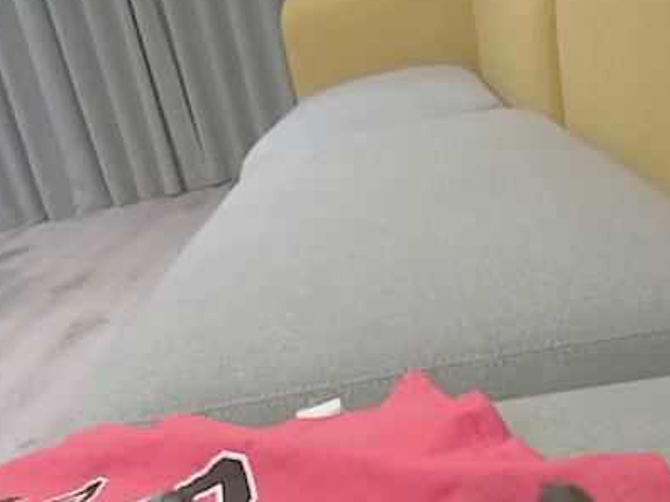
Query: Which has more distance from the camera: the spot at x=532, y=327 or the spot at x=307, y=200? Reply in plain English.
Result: That's the spot at x=307, y=200.
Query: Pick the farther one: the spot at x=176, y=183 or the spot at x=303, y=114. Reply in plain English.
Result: the spot at x=176, y=183
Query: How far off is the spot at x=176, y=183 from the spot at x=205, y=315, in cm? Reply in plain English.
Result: Just about 321cm.
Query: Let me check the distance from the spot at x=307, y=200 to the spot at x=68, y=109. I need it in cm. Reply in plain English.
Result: I'd say 300cm.
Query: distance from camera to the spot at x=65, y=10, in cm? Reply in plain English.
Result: Its depth is about 368cm.
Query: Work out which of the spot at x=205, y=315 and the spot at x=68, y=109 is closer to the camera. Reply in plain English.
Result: Going with the spot at x=205, y=315.
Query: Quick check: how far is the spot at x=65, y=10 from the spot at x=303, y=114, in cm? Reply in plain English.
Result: That's roughly 182cm.
